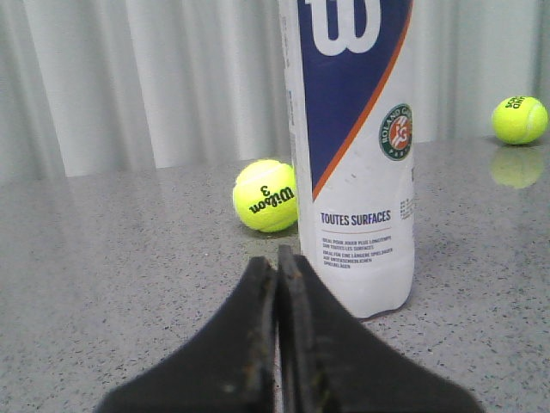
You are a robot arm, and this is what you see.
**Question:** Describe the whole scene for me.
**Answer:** A white and dark blue container with an orange stripe stands on a speckled grey surface, with one yellow tennis ball close behind it and another farther off to the right. A pale, ridged backdrop fills the area behind the surface. A blurry dark shape, probably part of the gripper, reaches in from the bottom edge.

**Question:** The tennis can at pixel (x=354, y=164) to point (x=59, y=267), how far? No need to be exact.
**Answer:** 0.28 meters.

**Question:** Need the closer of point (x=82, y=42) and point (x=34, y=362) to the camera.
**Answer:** Point (x=34, y=362).

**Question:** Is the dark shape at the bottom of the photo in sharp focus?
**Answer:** No, the dark shape at the bottom is blurry, while the objects beyond it look sharper.

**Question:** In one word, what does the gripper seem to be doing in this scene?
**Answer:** Reaching

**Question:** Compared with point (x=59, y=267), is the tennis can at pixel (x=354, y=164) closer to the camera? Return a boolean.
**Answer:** True

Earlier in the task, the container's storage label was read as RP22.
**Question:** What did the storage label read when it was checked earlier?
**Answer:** The storage label read RP22.

